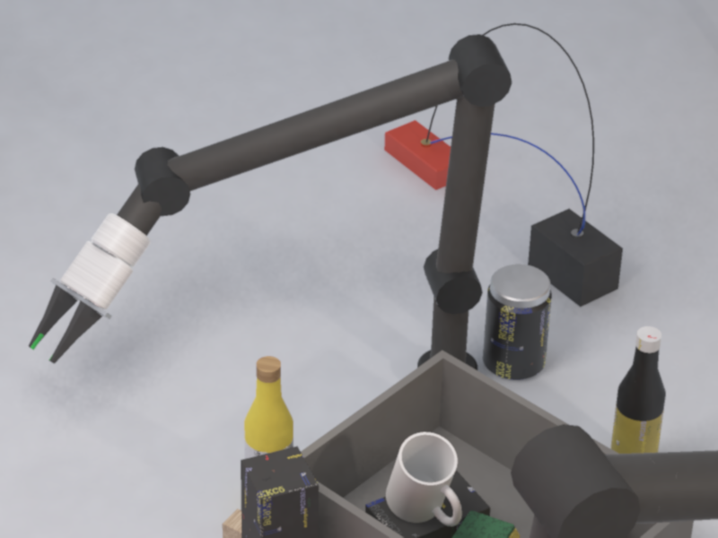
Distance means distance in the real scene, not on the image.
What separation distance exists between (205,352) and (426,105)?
540 millimetres

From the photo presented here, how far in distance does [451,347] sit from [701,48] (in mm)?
980

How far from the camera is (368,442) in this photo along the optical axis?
285.6 cm

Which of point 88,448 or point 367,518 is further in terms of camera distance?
point 88,448

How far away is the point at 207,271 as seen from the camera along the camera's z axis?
323.2 cm

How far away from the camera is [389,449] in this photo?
2.906 m

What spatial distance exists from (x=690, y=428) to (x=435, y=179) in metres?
0.612

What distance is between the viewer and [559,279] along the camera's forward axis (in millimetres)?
3201

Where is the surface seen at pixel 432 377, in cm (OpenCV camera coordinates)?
(9.3, 13.8, 290.7)

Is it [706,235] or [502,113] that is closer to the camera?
[706,235]

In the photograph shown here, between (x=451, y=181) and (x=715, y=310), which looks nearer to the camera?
(x=451, y=181)

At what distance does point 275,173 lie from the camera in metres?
3.424

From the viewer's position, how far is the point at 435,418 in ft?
9.719

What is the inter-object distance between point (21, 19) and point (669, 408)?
1351 mm

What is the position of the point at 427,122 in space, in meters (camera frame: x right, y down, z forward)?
(0.107, -0.228, 3.540)

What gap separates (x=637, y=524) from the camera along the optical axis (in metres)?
2.792

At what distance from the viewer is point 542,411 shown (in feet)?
9.287
